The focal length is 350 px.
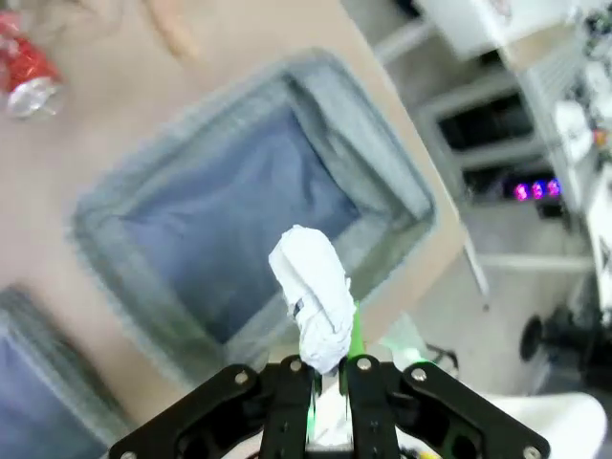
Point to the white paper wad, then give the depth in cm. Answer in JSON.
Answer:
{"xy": [308, 288], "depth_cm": 11.4}

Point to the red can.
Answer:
(24, 77)

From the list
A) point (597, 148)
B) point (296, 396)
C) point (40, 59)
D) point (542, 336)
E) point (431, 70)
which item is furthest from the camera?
point (542, 336)

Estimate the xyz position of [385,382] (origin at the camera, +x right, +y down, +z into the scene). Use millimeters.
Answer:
(24, 46, 99)

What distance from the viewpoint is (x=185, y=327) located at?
11.92 inches

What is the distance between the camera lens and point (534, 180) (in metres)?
1.396

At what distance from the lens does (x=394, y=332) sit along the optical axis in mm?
595

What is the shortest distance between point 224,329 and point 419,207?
0.760 ft

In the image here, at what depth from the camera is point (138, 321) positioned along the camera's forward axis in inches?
9.44

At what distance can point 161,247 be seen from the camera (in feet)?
0.978

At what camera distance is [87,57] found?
0.270 meters

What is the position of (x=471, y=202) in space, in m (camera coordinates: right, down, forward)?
(0.763, -0.152, 1.494)

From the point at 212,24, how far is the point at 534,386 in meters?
3.061

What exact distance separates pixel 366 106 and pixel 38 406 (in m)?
0.442

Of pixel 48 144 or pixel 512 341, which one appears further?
pixel 512 341

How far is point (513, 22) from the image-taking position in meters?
0.977

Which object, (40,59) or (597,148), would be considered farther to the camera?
(597,148)

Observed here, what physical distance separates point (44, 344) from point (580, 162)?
5.635ft

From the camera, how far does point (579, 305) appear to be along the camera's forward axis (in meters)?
2.172
